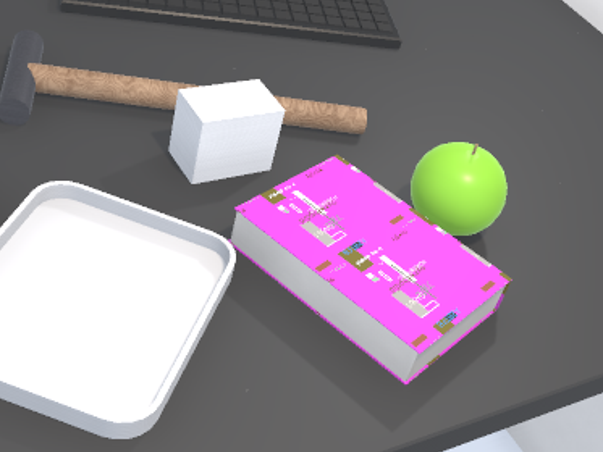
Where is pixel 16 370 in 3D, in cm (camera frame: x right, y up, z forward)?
(-18.5, -9.4, 63.9)

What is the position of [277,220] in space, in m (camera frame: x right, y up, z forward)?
(-0.019, 0.004, 0.758)

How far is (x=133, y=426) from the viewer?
614 mm

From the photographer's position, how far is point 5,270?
0.702 meters

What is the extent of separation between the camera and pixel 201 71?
95.6 cm

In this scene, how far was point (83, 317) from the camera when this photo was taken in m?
0.685

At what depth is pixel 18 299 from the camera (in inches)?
26.94

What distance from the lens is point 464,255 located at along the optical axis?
2.541ft

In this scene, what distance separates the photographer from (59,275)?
2.329 ft

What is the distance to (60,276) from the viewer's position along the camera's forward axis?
0.709m

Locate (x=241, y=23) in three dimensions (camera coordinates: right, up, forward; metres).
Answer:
(-0.062, 0.210, 1.020)

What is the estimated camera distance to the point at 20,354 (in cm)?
64.9
